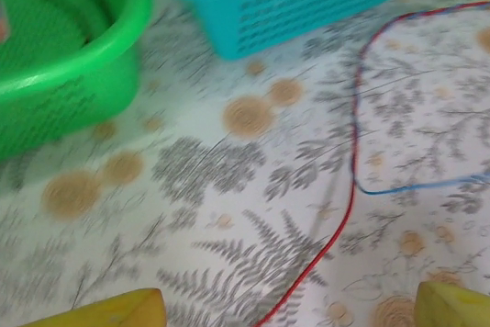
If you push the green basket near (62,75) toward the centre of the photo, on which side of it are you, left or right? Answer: left
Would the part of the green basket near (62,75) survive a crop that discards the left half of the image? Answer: no
